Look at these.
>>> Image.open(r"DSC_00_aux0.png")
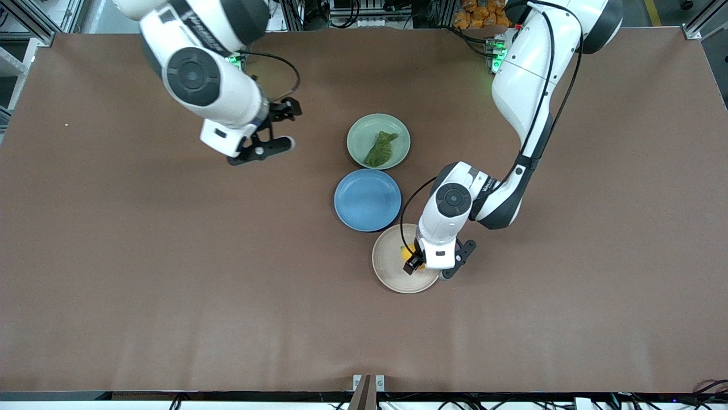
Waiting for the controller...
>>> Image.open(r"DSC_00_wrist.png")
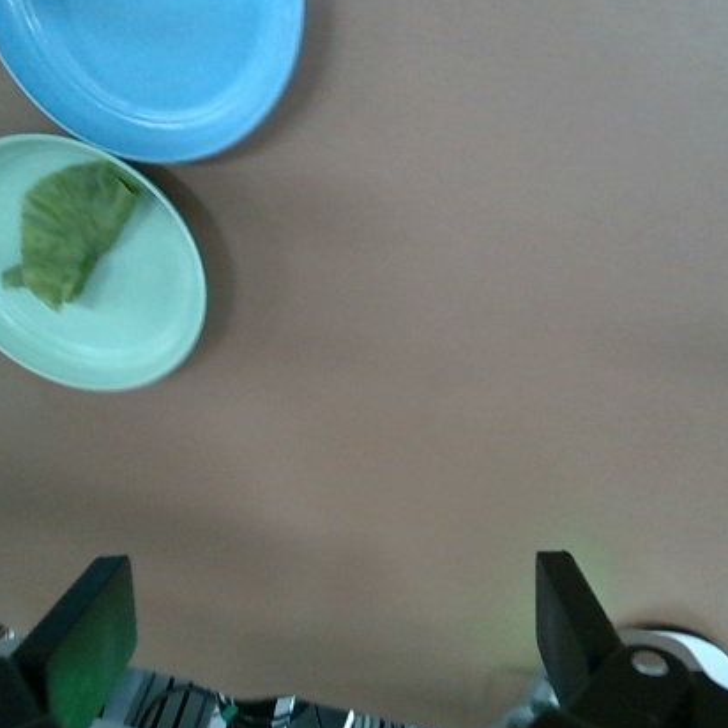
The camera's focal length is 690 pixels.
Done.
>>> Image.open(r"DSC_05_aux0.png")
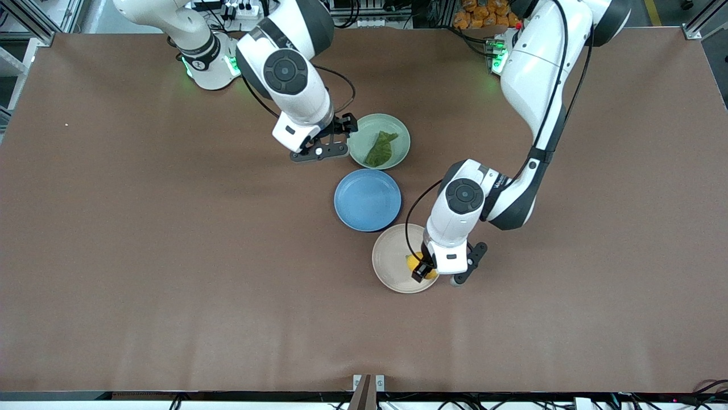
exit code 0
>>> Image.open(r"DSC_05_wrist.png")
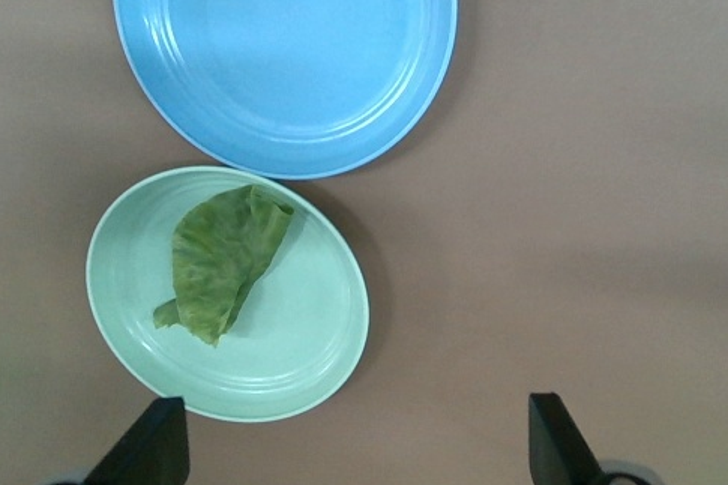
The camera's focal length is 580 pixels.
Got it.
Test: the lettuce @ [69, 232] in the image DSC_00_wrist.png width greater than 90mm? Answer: No.
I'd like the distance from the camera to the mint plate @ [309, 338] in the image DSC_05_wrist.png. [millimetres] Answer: Maybe 413mm.
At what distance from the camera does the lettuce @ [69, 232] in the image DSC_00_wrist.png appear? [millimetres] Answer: That's 468mm.
